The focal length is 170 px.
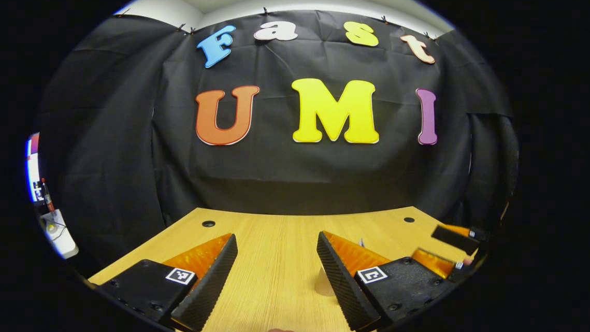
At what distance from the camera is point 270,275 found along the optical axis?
0.306 metres

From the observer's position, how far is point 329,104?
2.032 ft

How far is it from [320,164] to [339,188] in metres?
0.139

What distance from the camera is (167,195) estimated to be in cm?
62.5

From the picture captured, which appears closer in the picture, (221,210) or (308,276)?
(308,276)

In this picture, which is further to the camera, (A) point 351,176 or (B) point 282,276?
(A) point 351,176

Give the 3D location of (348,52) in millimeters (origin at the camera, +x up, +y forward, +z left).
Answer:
(624, 592, -279)

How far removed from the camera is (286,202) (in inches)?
26.08

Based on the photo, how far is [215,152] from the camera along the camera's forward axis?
2.077ft

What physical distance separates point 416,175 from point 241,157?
2.704 feet

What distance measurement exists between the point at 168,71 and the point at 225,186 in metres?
0.768

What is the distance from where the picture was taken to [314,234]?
0.510 metres

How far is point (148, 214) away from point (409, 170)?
1.250m

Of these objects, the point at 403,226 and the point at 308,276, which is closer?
the point at 308,276

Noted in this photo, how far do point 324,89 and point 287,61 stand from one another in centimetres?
22.7

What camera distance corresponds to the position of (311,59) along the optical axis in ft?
1.956

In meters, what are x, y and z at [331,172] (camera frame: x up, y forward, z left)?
(-0.028, 0.647, -0.147)

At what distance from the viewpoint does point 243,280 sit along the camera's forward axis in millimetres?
275

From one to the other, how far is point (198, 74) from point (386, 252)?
3.645 feet

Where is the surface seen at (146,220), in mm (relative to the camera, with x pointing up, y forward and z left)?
(-289, 489, 675)

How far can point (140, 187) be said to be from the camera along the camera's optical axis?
1.585ft
